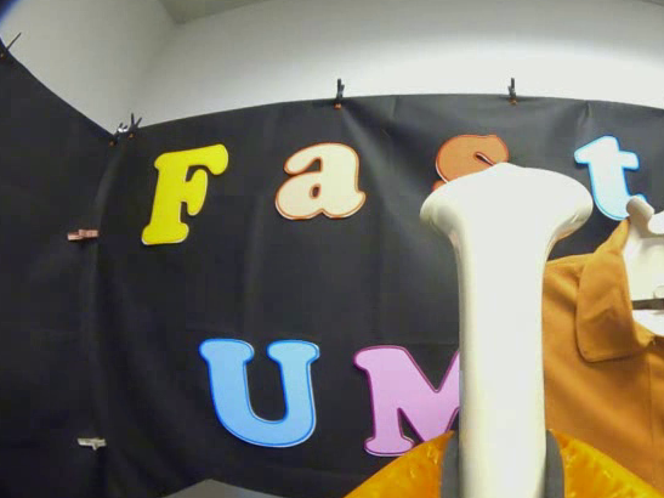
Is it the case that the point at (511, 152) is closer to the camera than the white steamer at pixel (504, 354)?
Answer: No
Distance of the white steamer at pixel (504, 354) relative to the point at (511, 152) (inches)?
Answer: Looks like 38.2 in.
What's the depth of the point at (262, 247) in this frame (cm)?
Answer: 98.5 cm, roughly.
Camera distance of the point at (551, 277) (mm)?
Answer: Estimated at 345 mm.
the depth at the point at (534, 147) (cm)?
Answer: About 92.6 cm.
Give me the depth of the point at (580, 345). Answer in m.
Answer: The point at (580, 345) sits about 0.300 m away.
